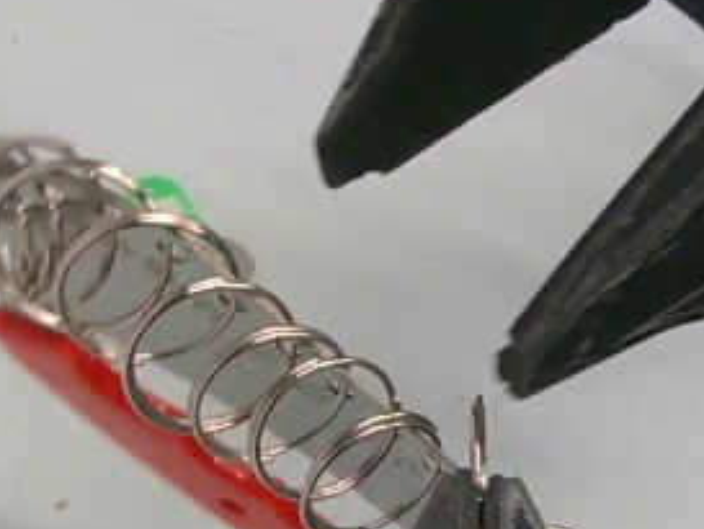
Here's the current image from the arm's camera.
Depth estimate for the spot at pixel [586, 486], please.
36.6 cm.
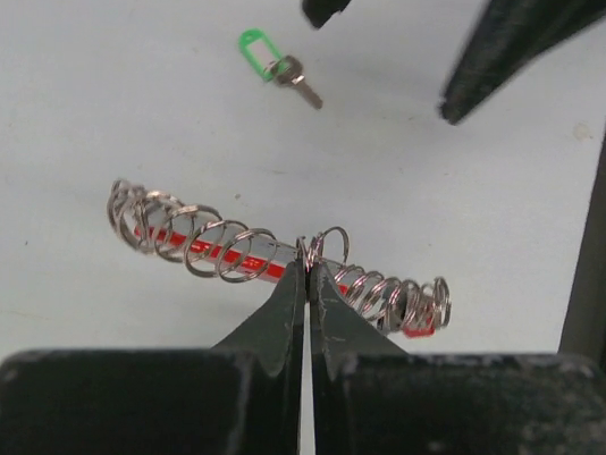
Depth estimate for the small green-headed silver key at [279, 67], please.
35.1 cm.
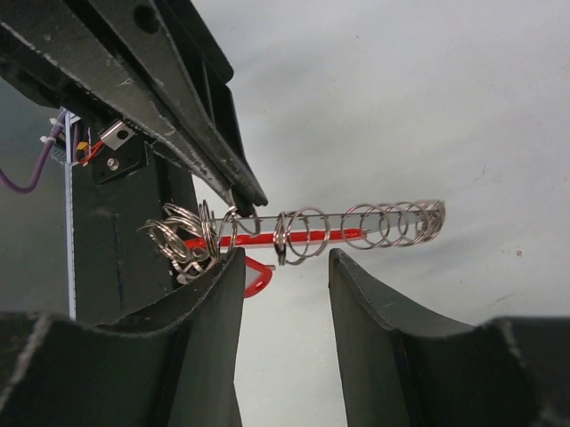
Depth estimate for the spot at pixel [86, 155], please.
43.0 cm.
